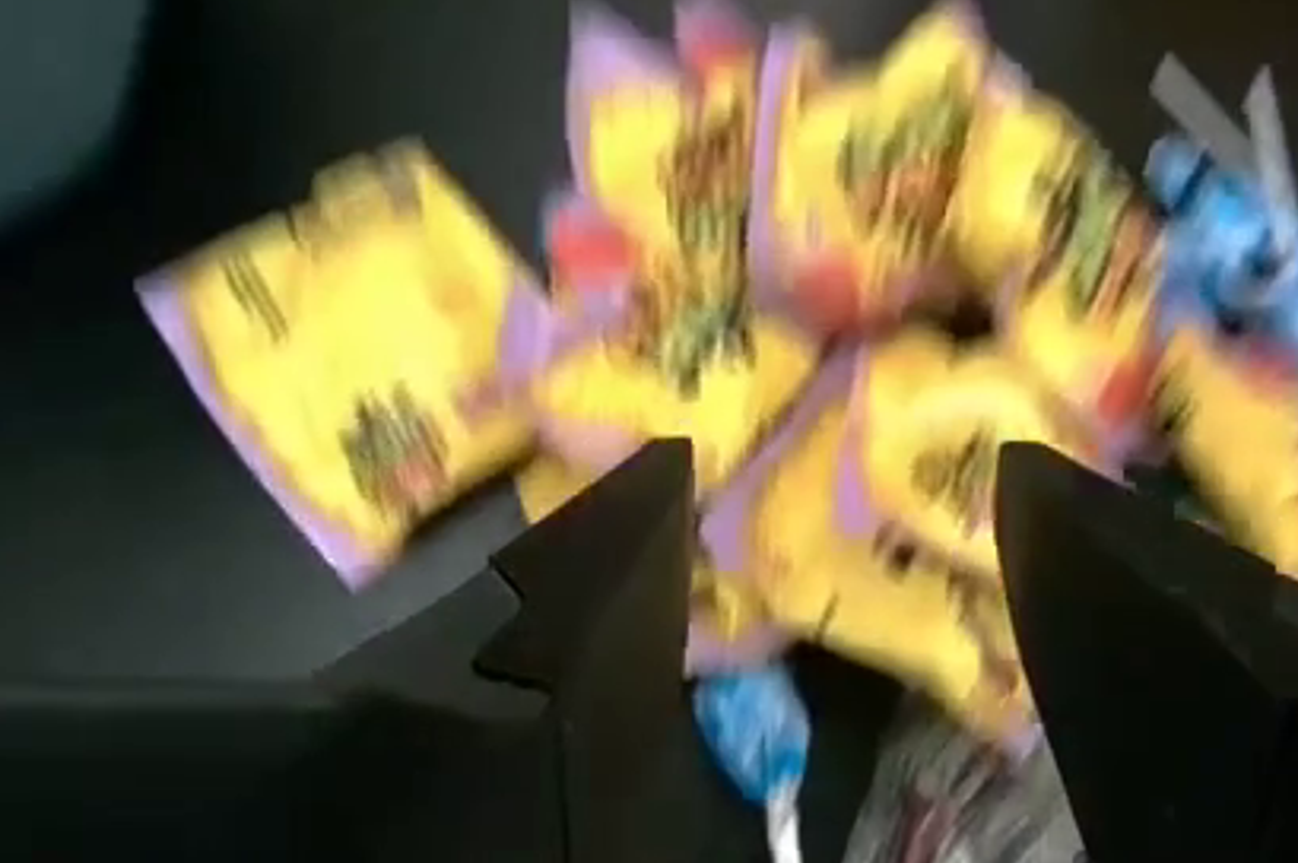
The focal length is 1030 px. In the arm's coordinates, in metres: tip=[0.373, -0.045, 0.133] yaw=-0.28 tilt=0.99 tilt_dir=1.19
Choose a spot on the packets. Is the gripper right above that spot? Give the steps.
Packets: at (836, 210)
Where the gripper would land: (719, 748)
Offset right in the image ≈ 0.019 m
Offset up in the image ≈ 0.107 m
Image right, in the arm's axes = (cos(yaw), sin(yaw)) = (cos(-0.28), sin(-0.28)) = (0.961, -0.276)
Image up, in the arm's axes = (-sin(yaw), cos(yaw)) = (0.276, 0.961)
Move = offset right × image right + offset up × image up = 0.019 × (0.961, -0.276) + 0.107 × (0.276, 0.961) = (0.048, 0.098) m
Target = tip + move = (0.373, -0.045) + (0.048, 0.098) = (0.421, 0.053) m
Length of the move = √(0.048² + 0.098²) = 0.109 m
Lined up (within 0.02 m)? 0.109 ≥ 0.02, so no
